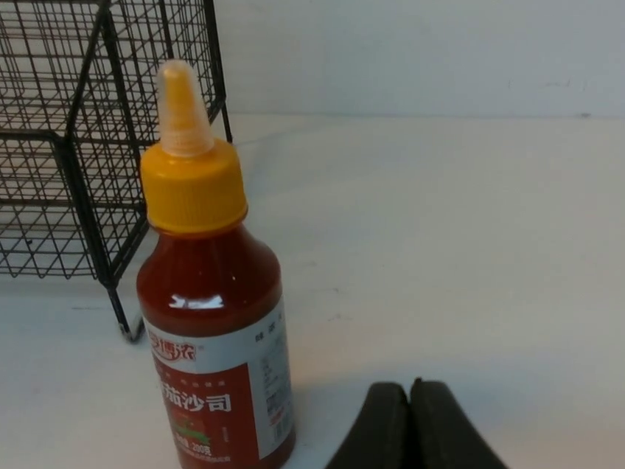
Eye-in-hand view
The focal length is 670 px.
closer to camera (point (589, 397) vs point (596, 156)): point (589, 397)
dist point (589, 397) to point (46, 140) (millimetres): 280
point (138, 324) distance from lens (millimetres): 389
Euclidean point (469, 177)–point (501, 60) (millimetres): 121
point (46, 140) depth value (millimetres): 289
